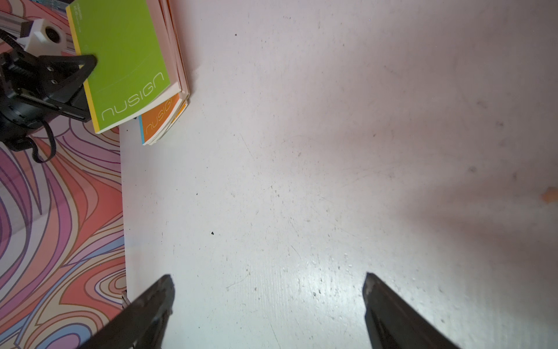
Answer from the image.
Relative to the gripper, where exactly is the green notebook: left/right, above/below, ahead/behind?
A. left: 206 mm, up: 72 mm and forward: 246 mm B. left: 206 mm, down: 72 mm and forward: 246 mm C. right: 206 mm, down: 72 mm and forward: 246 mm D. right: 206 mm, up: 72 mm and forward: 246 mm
A

